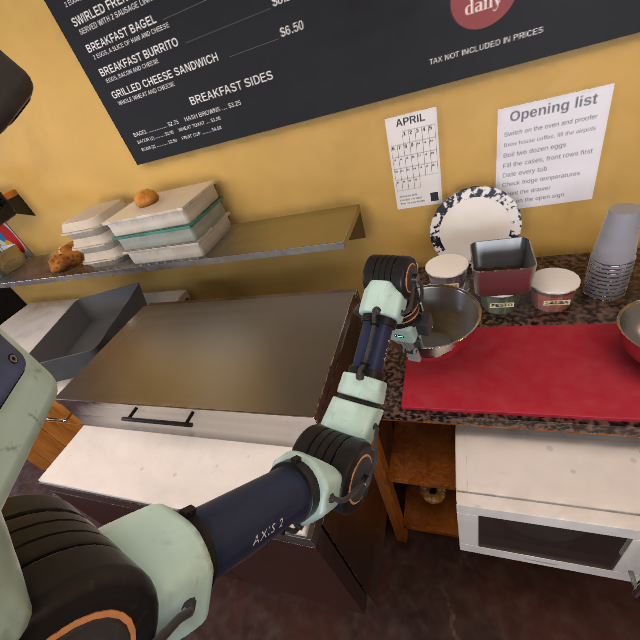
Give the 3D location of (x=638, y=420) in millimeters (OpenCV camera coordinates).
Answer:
(620, 196, 694)

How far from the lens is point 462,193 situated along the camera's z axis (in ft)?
3.561

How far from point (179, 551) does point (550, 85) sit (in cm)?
119.3

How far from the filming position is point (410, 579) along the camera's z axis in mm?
1372

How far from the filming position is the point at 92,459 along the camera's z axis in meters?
1.075

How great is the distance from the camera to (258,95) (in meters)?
1.060

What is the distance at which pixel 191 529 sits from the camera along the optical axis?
27.3cm

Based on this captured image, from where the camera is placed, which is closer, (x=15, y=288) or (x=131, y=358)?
(x=131, y=358)

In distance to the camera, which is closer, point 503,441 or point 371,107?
point 503,441

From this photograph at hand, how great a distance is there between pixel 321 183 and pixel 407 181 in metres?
0.285

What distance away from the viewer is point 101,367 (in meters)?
1.190

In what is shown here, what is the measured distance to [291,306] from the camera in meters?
1.161

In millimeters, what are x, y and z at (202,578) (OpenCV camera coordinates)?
(-84, 184, 254)

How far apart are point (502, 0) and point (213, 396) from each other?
1156mm

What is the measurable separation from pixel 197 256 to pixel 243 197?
0.935 feet

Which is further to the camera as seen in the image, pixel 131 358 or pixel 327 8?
pixel 131 358

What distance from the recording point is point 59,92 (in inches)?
48.70

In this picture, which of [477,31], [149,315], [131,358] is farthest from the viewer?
[149,315]

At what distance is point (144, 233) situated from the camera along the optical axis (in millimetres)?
1227

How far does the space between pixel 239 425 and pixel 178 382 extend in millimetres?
238

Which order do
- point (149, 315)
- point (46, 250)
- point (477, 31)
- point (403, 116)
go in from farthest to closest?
point (46, 250)
point (149, 315)
point (403, 116)
point (477, 31)

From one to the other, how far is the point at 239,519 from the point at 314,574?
31.14 inches

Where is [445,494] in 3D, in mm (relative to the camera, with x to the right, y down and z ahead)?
(498, 693, 1416)
